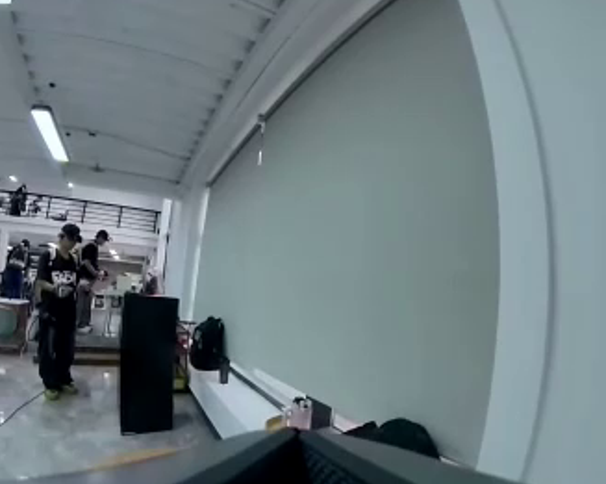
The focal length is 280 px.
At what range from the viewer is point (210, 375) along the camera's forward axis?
213.8 centimetres

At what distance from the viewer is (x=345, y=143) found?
4.361 feet

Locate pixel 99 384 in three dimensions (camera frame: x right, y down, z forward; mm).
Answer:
(-2237, 1455, 2355)

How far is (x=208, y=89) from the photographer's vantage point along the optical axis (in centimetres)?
239.9

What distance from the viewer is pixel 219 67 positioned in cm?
213.4

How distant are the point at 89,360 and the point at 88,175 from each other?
271.8 centimetres

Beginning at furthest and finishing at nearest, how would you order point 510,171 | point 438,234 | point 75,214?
point 75,214
point 438,234
point 510,171

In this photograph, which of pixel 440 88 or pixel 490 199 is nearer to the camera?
pixel 490 199

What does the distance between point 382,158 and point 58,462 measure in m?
2.357

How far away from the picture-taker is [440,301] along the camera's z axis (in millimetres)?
787

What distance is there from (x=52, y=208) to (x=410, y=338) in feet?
27.993

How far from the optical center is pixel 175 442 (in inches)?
60.15

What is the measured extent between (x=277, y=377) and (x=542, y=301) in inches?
55.02

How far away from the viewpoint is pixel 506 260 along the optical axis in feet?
1.507

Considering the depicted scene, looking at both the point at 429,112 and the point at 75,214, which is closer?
the point at 429,112

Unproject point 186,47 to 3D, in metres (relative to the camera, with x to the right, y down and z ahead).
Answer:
(-0.856, -1.503, 1.889)

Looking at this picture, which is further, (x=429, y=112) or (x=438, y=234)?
(x=429, y=112)

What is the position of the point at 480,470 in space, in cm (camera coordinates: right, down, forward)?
(35.2, 42.1, 37.1)

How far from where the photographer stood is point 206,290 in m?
3.003

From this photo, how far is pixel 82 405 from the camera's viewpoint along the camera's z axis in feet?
5.896

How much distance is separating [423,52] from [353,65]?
464 mm

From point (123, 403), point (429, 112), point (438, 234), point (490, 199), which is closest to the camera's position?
point (490, 199)

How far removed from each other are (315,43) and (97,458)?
2842 millimetres
